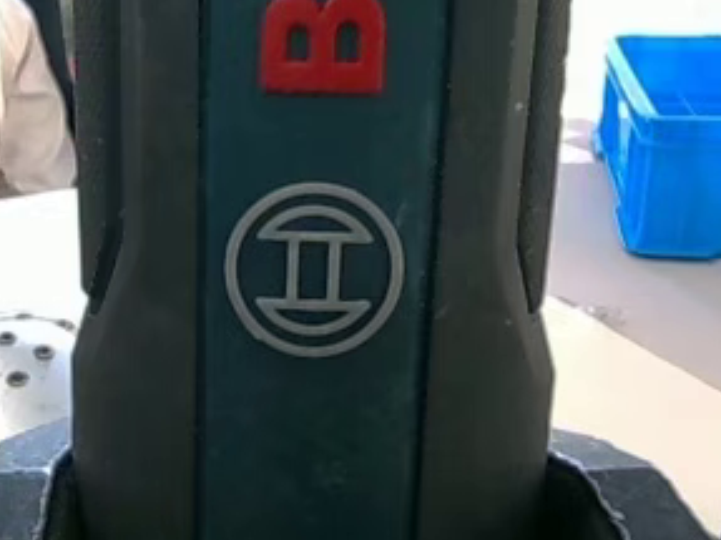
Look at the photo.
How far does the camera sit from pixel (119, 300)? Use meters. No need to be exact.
0.07 meters

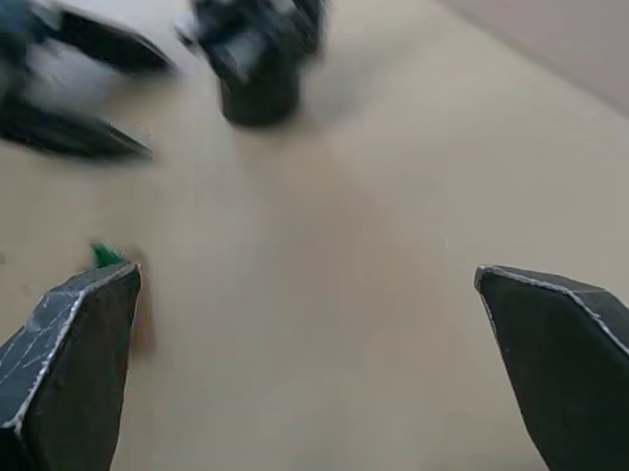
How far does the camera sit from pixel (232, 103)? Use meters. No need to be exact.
0.27 meters

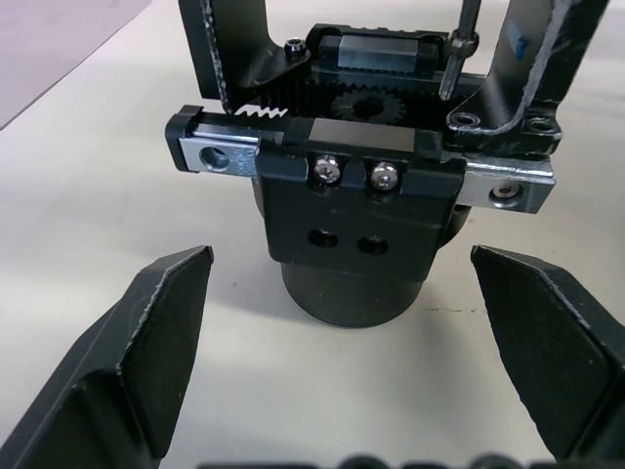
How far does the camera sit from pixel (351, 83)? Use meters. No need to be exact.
0.10 meters

